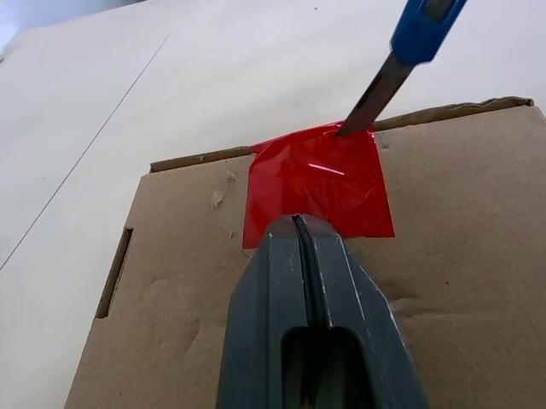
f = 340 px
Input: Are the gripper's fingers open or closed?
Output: Closed, or nearly so
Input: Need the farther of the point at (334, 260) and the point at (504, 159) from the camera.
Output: point at (504, 159)
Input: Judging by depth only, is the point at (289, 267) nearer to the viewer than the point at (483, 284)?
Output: yes
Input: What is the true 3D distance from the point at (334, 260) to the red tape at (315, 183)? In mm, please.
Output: 46
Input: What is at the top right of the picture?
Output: It is a tool with a blue handle and a flat metal blade.
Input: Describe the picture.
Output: A dark gripper points at a shiny red piece of tape on a brown cardboard box, with a blue-handled blade touching the red piece's far edge, all on a white surface.
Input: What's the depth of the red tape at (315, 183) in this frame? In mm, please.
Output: 110
